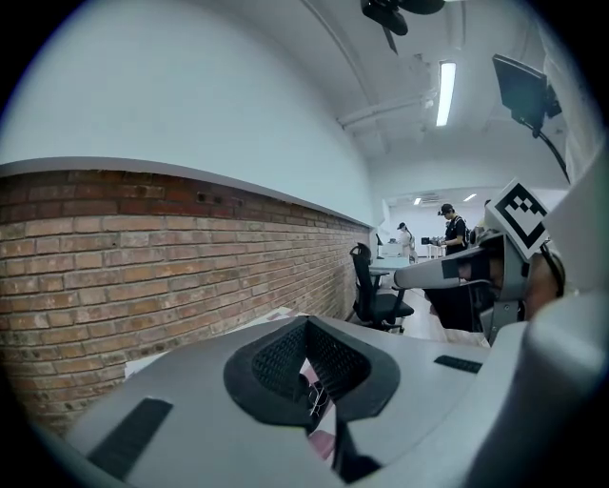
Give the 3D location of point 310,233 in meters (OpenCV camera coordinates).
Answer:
(0.044, -0.103, 1.158)

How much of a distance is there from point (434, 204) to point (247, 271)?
676.1 cm

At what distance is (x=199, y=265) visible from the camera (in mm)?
505

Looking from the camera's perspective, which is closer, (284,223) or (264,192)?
(264,192)

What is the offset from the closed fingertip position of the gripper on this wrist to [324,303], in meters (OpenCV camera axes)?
(0.169, 0.493, 1.184)

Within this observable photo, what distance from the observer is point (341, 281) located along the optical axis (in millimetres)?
1625

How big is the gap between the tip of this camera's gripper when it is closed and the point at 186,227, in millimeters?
607

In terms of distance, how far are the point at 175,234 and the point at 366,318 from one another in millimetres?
1564

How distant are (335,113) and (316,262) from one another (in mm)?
1989

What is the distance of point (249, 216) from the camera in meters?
0.71

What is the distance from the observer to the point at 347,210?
152.7cm

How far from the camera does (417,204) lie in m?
4.77

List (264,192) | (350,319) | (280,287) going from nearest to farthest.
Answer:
(264,192) → (280,287) → (350,319)

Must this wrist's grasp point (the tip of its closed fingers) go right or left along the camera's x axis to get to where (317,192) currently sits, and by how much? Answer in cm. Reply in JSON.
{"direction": "right", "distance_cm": 8.1}

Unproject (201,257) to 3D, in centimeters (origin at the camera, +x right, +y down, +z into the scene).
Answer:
(-42.6, 5.0, 51.4)

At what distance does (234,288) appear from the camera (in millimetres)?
626

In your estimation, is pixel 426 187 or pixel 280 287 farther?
pixel 426 187

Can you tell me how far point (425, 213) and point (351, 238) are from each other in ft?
16.38

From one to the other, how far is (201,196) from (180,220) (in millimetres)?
134

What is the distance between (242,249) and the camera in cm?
67.2

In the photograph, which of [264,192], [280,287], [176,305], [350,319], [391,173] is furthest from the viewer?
[391,173]

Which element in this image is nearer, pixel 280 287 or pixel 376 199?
pixel 280 287

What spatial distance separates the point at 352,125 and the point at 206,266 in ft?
7.80

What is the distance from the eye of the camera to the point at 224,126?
0.45 m

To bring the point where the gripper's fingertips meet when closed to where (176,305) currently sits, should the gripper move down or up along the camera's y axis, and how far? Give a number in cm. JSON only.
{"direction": "down", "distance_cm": 17.4}

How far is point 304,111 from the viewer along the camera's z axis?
0.93 m

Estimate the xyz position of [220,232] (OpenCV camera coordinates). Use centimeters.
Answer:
(-37.9, -6.1, 58.7)
